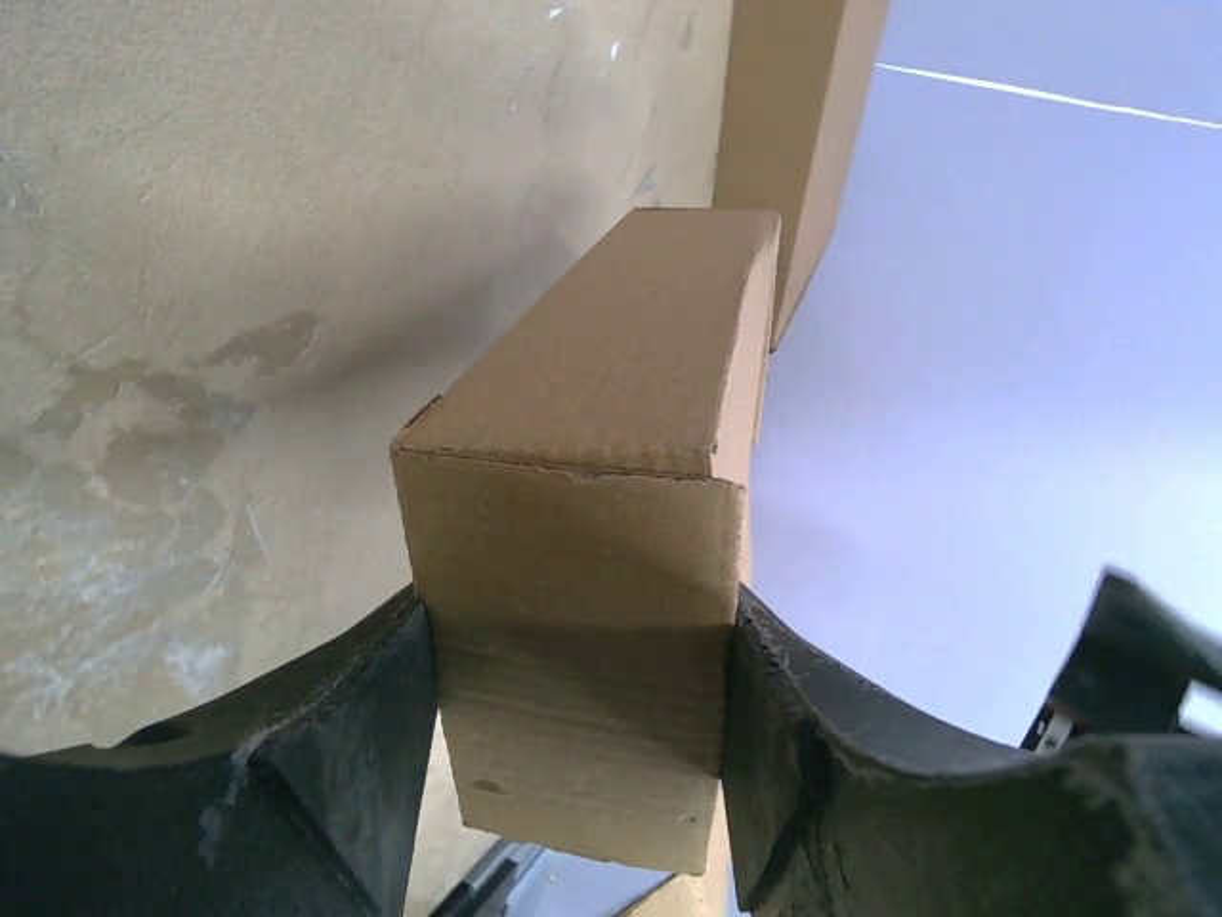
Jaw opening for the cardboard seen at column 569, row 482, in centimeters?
5.4 cm

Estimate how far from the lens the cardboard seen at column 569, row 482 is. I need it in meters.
0.110 m

